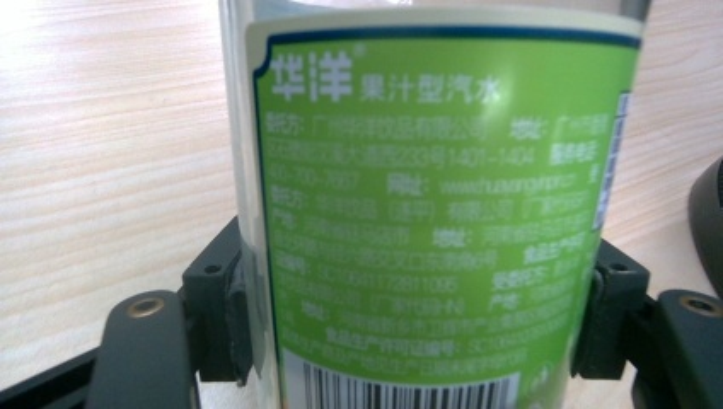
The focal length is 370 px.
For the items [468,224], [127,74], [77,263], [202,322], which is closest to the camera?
[468,224]

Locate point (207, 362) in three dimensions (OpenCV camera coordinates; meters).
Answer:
(-0.031, 0.032, 0.074)

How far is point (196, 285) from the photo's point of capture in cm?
7.0

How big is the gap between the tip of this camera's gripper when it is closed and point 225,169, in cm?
8.5

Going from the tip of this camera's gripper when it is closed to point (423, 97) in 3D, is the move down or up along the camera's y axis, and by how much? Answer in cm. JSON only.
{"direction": "up", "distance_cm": 1.9}

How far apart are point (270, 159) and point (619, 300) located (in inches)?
2.78

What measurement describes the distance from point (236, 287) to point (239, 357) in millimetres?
15

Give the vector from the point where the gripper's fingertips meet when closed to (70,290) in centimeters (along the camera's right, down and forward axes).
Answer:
(-10.5, 2.2, 0.6)

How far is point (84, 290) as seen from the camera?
120 mm

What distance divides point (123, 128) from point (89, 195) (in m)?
0.04

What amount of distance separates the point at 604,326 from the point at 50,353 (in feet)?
0.48

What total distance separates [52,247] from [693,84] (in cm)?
40.6

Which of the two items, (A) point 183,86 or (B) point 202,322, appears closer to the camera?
(B) point 202,322

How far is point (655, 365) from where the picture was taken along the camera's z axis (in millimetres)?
65

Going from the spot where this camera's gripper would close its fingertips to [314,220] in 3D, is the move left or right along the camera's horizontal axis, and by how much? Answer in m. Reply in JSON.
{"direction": "left", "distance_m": 0.017}

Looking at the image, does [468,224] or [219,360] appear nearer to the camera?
[468,224]

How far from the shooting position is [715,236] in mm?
170

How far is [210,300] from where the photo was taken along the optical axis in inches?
2.78

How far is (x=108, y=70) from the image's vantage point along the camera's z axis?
18.4 centimetres

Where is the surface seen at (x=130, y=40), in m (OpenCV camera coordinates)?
(-0.126, -0.090, 0.201)

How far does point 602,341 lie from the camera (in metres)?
0.07

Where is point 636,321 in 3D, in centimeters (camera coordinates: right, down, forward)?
(5.2, 2.2, 6.9)

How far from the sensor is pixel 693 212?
0.18 metres

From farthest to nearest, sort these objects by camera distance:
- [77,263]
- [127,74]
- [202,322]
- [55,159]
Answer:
[127,74] → [55,159] → [77,263] → [202,322]

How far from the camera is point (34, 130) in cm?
15.4

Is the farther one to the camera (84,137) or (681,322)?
(84,137)

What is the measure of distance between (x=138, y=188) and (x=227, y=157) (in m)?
0.04
